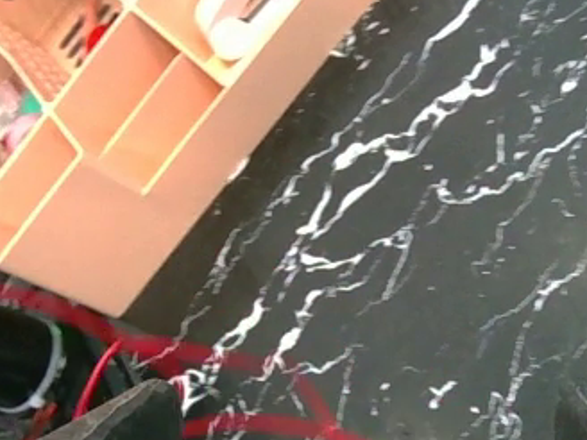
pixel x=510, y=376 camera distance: 0.326 m
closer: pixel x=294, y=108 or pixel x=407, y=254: pixel x=407, y=254
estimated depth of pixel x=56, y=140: 0.505 m
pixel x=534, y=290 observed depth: 0.338 m
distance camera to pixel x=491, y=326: 0.344 m
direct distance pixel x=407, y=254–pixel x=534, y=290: 0.076 m
